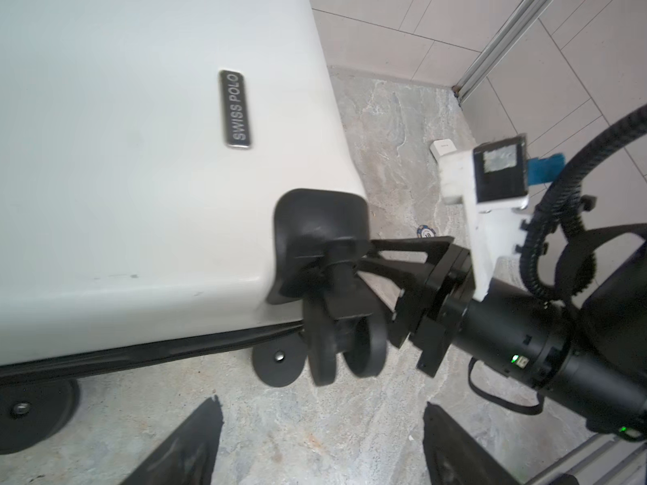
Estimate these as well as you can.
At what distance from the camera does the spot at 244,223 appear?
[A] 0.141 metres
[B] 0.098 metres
A

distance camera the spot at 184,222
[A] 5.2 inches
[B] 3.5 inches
A

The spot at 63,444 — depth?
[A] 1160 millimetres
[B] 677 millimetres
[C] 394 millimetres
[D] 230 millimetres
D

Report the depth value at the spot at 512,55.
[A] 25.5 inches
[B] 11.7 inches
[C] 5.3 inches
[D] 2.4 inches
A

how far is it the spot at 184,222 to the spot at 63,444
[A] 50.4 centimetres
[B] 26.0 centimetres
B

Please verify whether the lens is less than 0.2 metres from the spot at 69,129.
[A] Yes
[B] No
A

